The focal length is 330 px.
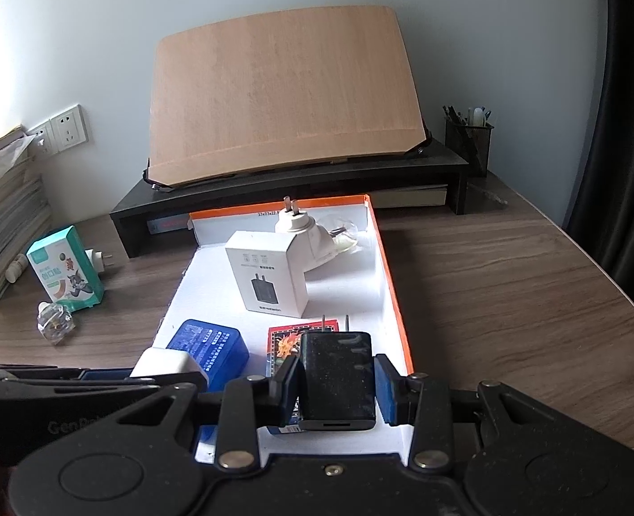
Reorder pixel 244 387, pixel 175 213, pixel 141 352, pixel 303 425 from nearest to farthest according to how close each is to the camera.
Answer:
pixel 244 387 < pixel 303 425 < pixel 141 352 < pixel 175 213

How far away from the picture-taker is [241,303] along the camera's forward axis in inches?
13.11

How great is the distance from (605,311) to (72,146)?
3.047 feet

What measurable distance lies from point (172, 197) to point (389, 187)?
0.953ft

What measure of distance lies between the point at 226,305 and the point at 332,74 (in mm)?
348

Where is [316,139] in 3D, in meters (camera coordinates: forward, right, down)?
(0.417, -0.002, -0.154)

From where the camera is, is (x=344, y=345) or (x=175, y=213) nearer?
(x=344, y=345)

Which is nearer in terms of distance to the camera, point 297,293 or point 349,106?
point 297,293

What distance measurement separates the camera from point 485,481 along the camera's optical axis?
0.04 m

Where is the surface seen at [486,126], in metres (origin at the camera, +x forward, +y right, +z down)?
(0.502, 0.294, -0.238)

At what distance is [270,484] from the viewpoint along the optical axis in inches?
1.90

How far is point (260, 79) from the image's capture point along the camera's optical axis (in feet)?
1.41

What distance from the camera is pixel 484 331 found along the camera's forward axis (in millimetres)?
270

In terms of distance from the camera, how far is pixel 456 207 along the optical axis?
44.0 cm

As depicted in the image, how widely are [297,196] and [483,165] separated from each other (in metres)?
0.36

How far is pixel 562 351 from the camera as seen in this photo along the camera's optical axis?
0.23 metres

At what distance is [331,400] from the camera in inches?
4.86

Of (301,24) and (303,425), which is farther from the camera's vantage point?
(301,24)

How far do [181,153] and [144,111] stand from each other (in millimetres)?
214

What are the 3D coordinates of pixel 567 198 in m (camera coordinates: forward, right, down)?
(0.682, 0.649, -0.172)

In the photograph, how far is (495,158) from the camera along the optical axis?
62.6 centimetres

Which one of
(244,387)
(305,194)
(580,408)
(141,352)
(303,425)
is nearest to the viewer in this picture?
(244,387)

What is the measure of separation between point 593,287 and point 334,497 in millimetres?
403
